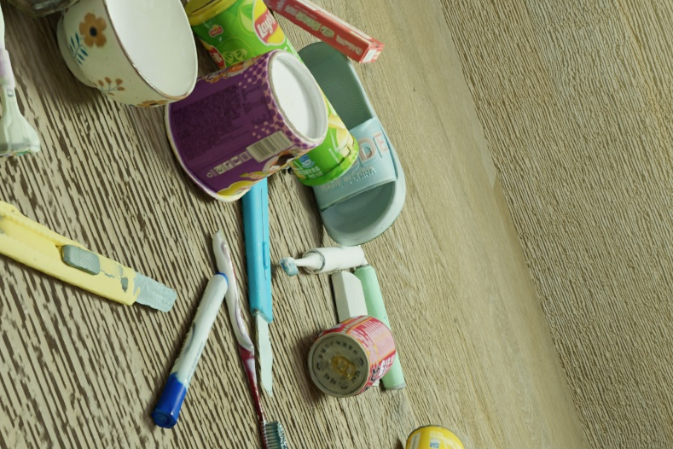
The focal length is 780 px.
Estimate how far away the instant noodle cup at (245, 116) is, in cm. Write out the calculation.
Edge pixels: (181, 167), (315, 78)
True size parallel to the image plane: about 13.2 cm
Size in the image = sqrt((315 - 181)^2 + (167 - 78)^2) = 161 px
Distance from the camera = focal length * true size / size in the image = 780 * 13.2 / 161 = 64.0 cm
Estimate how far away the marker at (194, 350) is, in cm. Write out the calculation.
Edge pixels: (222, 274), (160, 427)
True size parallel to the image plane: about 11.7 cm
Size in the image = sqrt((222 - 160)^2 + (427 - 274)^2) = 165 px
Distance from the camera = focal length * true size / size in the image = 780 * 11.7 / 165 = 55.3 cm
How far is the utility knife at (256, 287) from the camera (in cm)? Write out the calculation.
Edge pixels: (259, 181), (266, 394)
True size parallel to the image plane: about 18.6 cm
Size in the image = sqrt((266 - 259)^2 + (394 - 181)^2) = 213 px
Distance from the camera = focal length * true size / size in the image = 780 * 18.6 / 213 = 68.1 cm
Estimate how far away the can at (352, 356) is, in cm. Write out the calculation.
Edge pixels: (308, 354), (396, 354)
True size parallel to the image plane: about 8.5 cm
Size in the image = 396 - 308 = 88 px
Distance from the camera = focal length * true size / size in the image = 780 * 8.5 / 88 = 75.3 cm
